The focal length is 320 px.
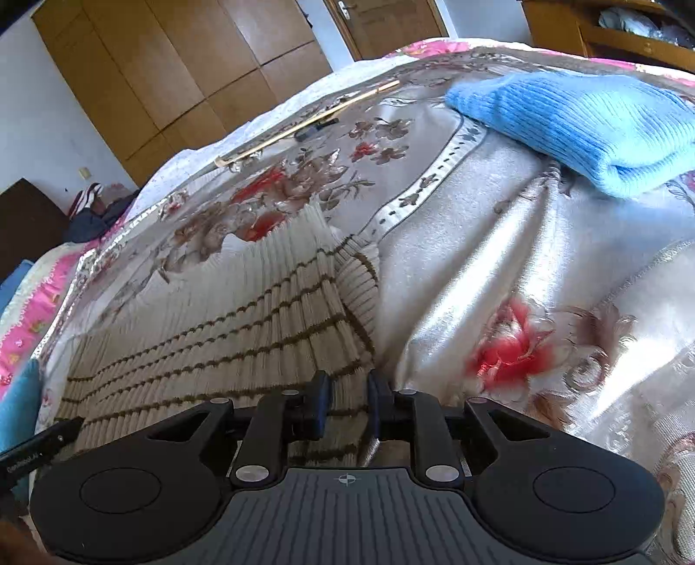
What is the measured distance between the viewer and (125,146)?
69.97 inches

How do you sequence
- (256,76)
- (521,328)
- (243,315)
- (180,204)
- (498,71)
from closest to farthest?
(521,328) < (243,315) < (498,71) < (180,204) < (256,76)

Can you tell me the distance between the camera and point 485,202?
0.704 feet

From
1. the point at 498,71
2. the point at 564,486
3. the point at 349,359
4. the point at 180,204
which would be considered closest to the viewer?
the point at 564,486

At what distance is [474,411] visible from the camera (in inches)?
3.03

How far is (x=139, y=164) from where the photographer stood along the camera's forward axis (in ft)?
6.220

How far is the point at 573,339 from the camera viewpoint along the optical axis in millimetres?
110

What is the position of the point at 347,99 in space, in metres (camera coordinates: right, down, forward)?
(0.000, -0.420, 0.588)

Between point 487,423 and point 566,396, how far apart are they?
0.052m

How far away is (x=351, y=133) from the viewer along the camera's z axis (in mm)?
402

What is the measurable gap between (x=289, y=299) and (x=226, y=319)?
0.060m

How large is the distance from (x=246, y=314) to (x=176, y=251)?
262 millimetres

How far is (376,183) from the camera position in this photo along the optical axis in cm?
29.5

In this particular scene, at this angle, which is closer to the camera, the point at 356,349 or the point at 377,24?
the point at 356,349

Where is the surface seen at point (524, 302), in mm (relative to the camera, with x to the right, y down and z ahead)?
(82, 1, 135)

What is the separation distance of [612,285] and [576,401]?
7.0 centimetres

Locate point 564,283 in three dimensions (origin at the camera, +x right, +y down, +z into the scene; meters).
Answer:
(0.110, -0.009, 0.138)

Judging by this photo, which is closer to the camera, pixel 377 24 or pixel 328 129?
pixel 328 129

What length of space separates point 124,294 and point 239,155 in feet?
1.392

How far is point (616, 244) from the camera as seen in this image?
13.9cm

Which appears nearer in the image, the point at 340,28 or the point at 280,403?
the point at 280,403

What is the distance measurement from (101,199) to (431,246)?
73.52 inches

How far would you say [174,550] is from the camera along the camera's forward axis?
0.110 feet
